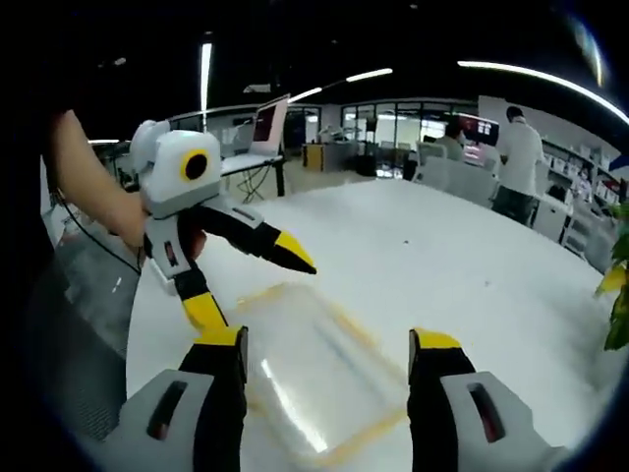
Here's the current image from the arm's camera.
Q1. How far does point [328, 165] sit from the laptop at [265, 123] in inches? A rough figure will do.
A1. 171 inches.

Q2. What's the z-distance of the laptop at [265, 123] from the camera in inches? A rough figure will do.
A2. 31 inches.

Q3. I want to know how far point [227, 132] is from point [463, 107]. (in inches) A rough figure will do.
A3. 250 inches.

